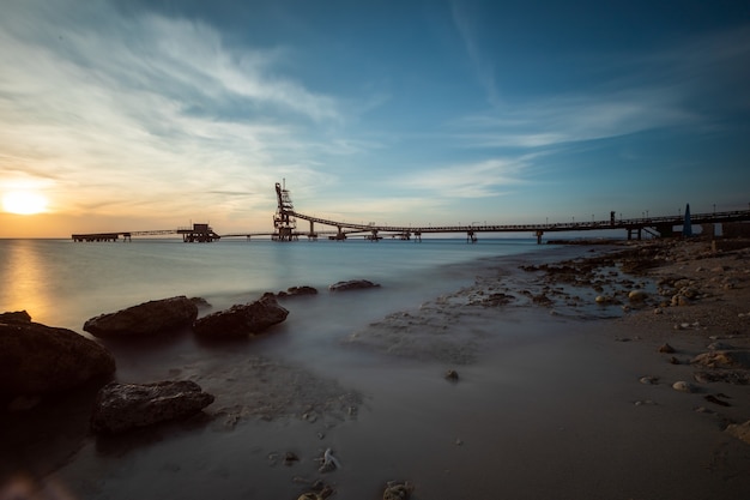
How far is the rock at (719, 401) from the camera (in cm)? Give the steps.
Opposite edges: (704, 396), (731, 405)
Real size ~ 27.8 cm
Apparent size = sqrt((731 - 704)**2 + (405 - 396)**2) = 28 px
Focal length ~ 320 px
Depth = focal length * real size / apparent size = 320 * 27.8 / 28 = 317.7 cm
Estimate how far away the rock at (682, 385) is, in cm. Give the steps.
Opposite edges: (672, 385), (695, 388)
Real size ~ 25.8 cm
Apparent size = sqrt((695 - 672)**2 + (388 - 385)**2) = 23 px
Depth = focal length * real size / apparent size = 320 * 25.8 / 23 = 359.0 cm
